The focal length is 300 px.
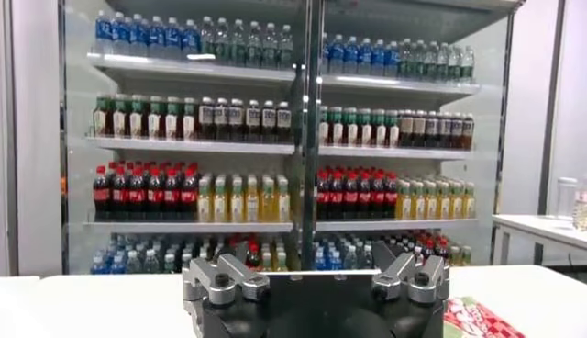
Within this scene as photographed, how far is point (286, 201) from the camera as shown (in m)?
1.400

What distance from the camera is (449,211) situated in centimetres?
154.9

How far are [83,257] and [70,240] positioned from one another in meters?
0.110

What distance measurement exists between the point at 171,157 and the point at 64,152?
19.28 inches

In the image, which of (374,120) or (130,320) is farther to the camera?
(374,120)

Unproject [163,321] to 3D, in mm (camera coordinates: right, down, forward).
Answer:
(-223, 253, 506)

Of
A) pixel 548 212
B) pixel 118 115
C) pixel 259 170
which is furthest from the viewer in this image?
pixel 548 212

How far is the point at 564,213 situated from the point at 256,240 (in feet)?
4.751

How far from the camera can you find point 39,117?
1764mm

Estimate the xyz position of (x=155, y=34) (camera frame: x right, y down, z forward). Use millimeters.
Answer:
(-605, -589, 1295)

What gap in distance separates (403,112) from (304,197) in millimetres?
693

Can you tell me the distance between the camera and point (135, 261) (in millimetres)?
1280

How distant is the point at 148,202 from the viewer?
4.279 feet

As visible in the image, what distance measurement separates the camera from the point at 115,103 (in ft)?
4.198

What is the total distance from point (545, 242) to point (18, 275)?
271.0cm

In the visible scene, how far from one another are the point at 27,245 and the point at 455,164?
259.8 centimetres

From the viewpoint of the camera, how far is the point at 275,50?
1395 millimetres

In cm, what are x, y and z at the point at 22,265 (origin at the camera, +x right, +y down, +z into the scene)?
(-163.9, 56.9, 179.4)

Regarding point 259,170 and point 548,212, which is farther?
point 548,212

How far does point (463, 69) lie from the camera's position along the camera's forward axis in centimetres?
159.0

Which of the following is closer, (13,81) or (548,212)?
(13,81)

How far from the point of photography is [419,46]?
5.142 ft

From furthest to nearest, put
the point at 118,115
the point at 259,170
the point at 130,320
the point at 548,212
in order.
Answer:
the point at 548,212, the point at 259,170, the point at 118,115, the point at 130,320
